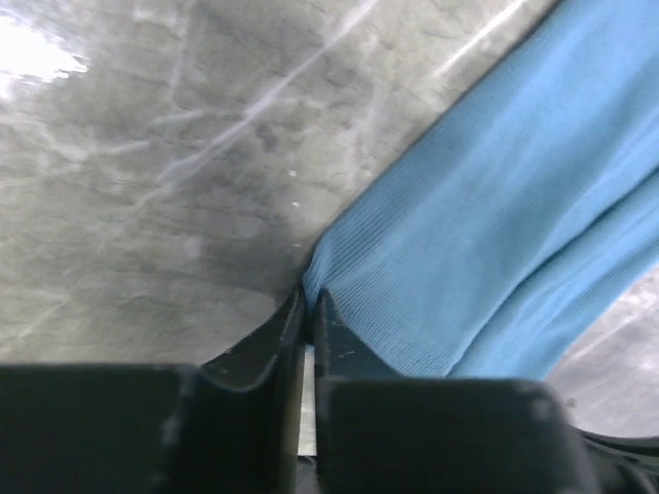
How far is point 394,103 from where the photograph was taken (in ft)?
0.40

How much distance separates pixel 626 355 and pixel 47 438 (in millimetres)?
401

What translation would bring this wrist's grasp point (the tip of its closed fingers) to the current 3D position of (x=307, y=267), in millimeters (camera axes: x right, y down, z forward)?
(-2, -11, -3)

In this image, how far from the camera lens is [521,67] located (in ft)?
0.42

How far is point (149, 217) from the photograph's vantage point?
0.374 feet

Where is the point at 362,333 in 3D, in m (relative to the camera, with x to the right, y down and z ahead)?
(0.014, 0.034, 0.164)

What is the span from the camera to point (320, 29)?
103 millimetres

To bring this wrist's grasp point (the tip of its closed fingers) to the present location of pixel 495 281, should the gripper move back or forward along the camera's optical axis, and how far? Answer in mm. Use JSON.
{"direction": "forward", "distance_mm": 30}

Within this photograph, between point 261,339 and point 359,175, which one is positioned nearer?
point 261,339

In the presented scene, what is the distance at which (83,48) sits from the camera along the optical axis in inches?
3.43

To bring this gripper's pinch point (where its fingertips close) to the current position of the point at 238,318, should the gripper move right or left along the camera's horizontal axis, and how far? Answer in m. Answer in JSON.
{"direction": "left", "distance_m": 0.027}

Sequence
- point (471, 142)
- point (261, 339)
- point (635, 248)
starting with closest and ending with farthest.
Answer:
point (261, 339) < point (471, 142) < point (635, 248)

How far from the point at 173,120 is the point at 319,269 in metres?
0.07

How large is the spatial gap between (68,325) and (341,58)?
0.374 ft

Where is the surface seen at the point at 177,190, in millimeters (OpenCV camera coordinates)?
(-42, -16, 113)

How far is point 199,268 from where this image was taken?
129 millimetres

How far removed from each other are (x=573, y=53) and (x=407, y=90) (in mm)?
63

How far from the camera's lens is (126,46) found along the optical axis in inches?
3.54

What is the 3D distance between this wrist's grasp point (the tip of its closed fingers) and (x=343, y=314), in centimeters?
1.5

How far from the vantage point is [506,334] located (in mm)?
200

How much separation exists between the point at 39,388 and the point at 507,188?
160 millimetres

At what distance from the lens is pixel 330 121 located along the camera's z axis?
118 mm

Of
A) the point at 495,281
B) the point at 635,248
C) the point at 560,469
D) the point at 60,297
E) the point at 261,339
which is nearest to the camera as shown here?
the point at 560,469

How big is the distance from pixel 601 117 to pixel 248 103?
0.14m

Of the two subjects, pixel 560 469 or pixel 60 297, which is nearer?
pixel 560 469

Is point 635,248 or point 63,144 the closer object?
point 63,144

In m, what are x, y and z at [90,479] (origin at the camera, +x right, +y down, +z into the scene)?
(-0.017, 0.016, 0.029)
